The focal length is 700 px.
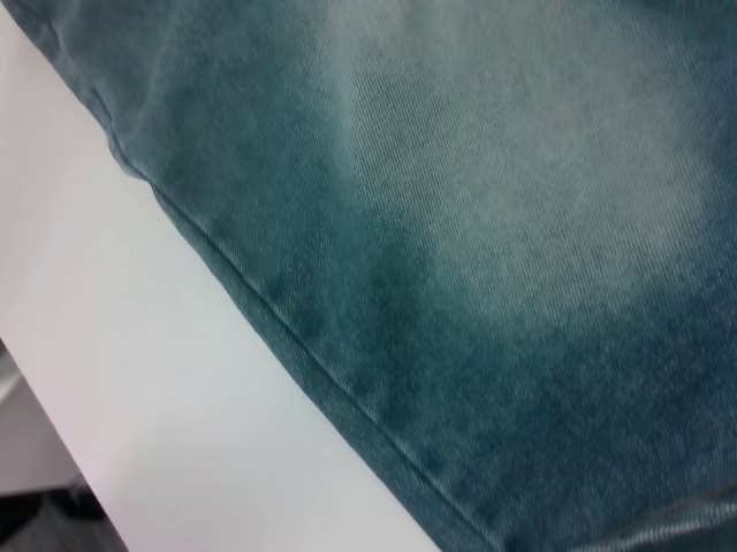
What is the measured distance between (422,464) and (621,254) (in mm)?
90

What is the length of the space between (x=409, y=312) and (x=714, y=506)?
10.4cm

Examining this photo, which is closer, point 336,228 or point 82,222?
point 336,228

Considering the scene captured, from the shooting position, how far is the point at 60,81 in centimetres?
34.6

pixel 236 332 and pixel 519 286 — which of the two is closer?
pixel 519 286

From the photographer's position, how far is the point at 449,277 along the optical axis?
0.230m

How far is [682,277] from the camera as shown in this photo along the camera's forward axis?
0.196 m

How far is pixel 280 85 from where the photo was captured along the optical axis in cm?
27.3

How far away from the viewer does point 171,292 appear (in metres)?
0.293

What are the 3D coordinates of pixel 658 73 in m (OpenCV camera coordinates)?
(0.082, -0.059, 0.204)

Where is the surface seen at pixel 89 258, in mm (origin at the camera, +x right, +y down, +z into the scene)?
(-131, -9, 321)

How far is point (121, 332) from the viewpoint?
1.002 ft

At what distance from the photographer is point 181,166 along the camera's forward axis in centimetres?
29.1

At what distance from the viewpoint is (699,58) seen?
0.199 m

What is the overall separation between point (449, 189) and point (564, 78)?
49 mm

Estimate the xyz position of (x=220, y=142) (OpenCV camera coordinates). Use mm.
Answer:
(-63, -55, 283)

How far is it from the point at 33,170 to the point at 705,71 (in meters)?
0.302

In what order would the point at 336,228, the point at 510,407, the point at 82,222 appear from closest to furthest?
1. the point at 510,407
2. the point at 336,228
3. the point at 82,222

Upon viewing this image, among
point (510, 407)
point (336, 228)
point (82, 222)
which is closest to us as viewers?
point (510, 407)

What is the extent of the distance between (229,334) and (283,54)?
0.112 meters

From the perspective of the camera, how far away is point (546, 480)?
8.11 inches

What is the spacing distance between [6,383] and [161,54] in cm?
50.2
